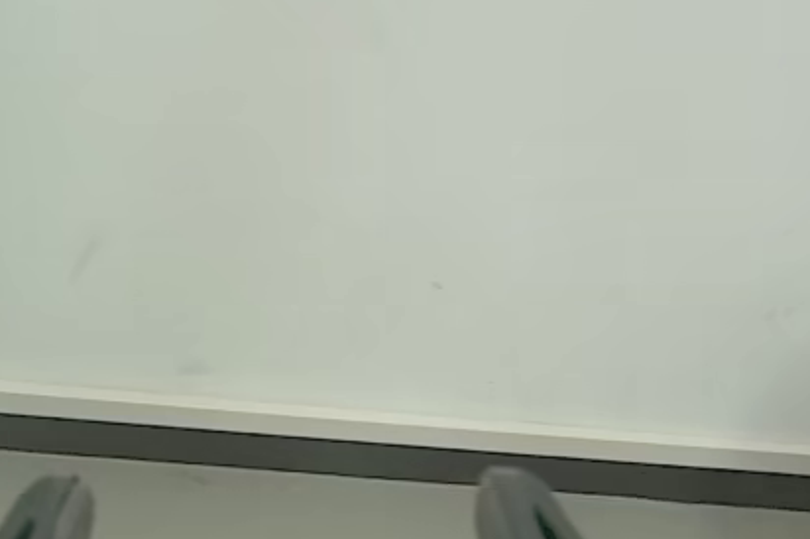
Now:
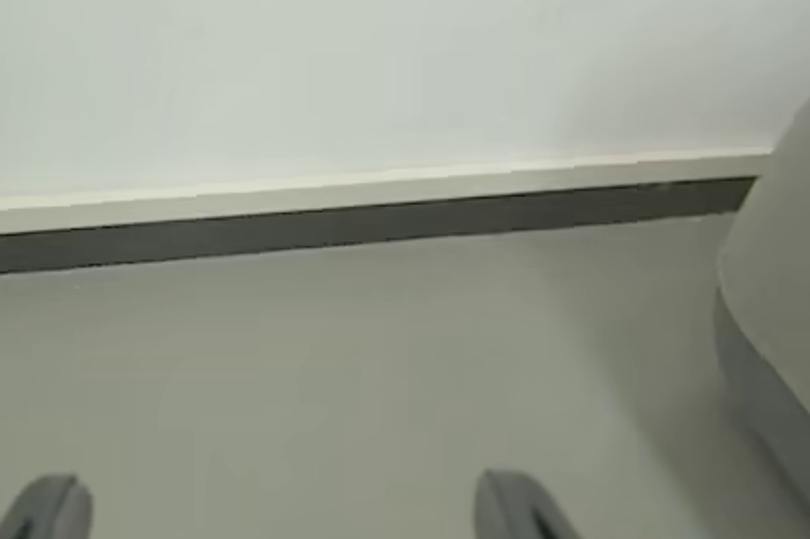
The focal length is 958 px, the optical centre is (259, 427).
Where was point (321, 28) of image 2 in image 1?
[539, 297]
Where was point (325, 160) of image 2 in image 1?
[522, 411]
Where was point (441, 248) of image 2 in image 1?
[622, 509]
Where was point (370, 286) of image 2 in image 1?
hidden
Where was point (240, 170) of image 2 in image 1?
[442, 408]
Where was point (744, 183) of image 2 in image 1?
out of view
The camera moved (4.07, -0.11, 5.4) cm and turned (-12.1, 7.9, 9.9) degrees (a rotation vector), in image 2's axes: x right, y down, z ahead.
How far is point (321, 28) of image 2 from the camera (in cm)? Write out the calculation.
Match in image 1: (539, 297)
Lens distortion: small
Corrected for the turn = (539, 297) rotated by (12.1, -7.9, -9.9) degrees = (368, 52)
Parallax in x = 368 - 321 = 47 px
Pixels from centre = 368 - 259 = 109 px
Depth = (focal length × move right - pixels from centre × move ahead) / parallax = (958 × 4.07 - 109 × 5.4) / 47 = (3899.06 - 588.6) / 47 = 3310.46 / 47 = 70.4 cm
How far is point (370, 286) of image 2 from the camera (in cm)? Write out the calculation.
Match in image 1: hidden, so can't triangulate
Estimated depth ≈ 81.8 cm
